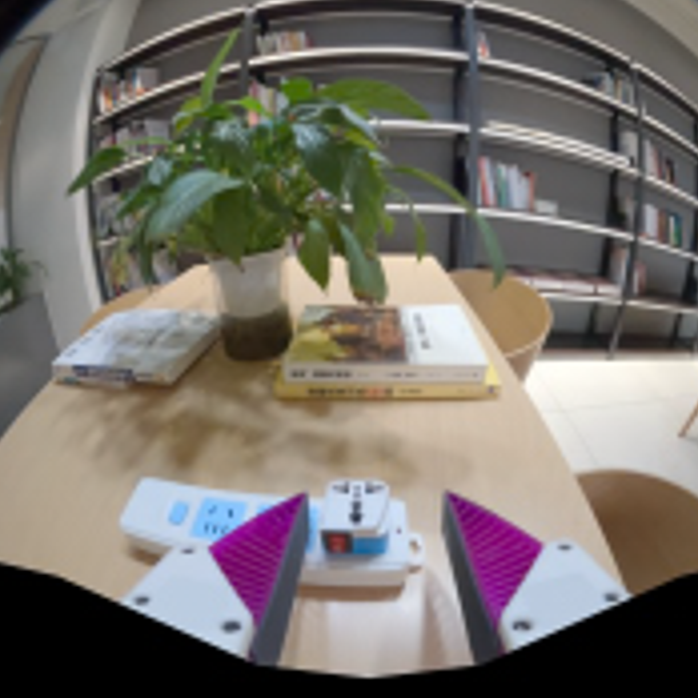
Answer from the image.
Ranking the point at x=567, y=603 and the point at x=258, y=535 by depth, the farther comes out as the point at x=258, y=535.
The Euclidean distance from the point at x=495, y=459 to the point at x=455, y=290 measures 437 millimeters.
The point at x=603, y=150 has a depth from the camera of 1234 millimeters.
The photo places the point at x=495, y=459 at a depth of 267 millimeters.
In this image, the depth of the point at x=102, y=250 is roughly 1726 millimeters.
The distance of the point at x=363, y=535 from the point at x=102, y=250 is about 2331 millimeters.
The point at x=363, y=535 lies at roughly 160 millimeters from the camera.
